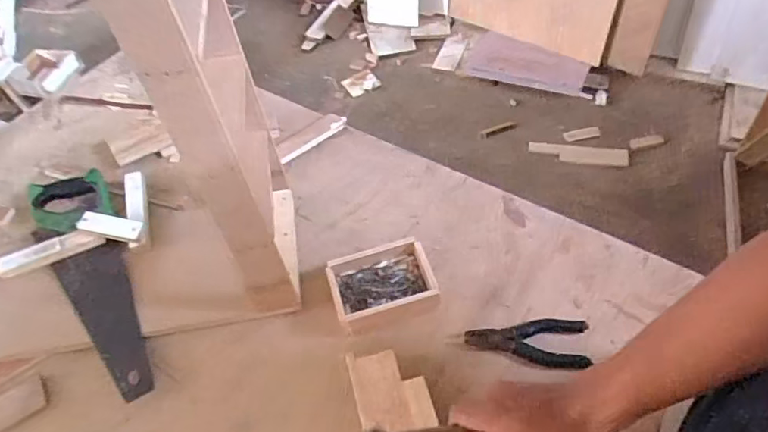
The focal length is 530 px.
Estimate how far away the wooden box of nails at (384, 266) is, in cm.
70.5
